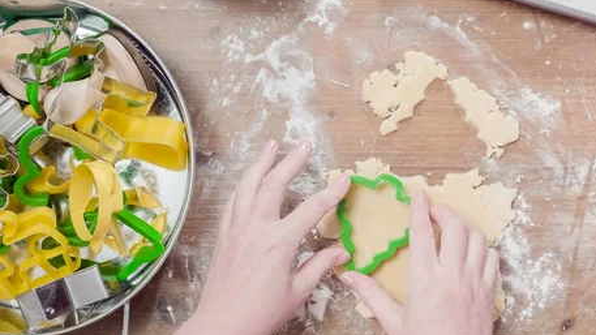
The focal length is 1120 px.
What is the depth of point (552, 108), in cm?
103.4
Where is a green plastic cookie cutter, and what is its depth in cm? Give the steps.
Position in the image: (350, 226)
Edges: (363, 273), (381, 175)
Size in the image = √((381 − 363)² + (273 − 175)²) = 100 px
Real size ≈ 9.0 cm
Depth = focal length × real size / size in the image = 1120 × 9.0 / 100 = 100.8 cm
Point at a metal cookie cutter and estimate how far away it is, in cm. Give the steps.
Position in the image: (63, 296)
Edges: (22, 312), (103, 282)
Size in the image = √((103 − 22)² + (312 − 282)²) = 86 px
Real size ≈ 7.6 cm
Depth = focal length × real size / size in the image = 1120 × 7.6 / 86 = 99.0 cm
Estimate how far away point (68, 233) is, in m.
1.005
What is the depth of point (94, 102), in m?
0.977
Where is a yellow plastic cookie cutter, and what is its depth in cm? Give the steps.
Position in the image: (144, 136)
Edges: (85, 115), (187, 151)
Size in the image = √((187 − 85)² + (151 − 115)²) = 108 px
Real size ≈ 9.7 cm
Depth = focal length × real size / size in the image = 1120 × 9.7 / 108 = 100.6 cm
